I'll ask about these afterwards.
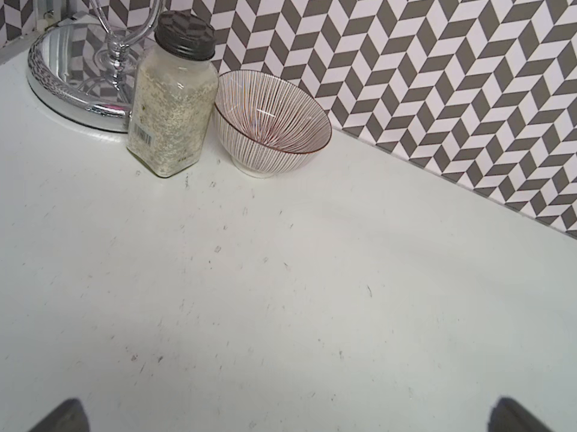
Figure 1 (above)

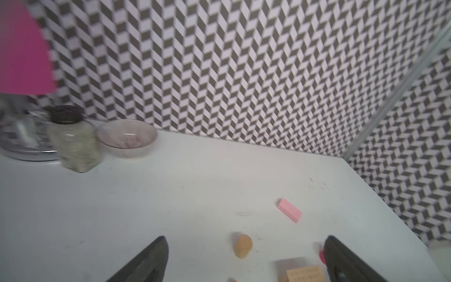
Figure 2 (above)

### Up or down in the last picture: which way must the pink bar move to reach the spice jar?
up

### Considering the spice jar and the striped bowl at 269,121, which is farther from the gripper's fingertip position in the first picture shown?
the striped bowl

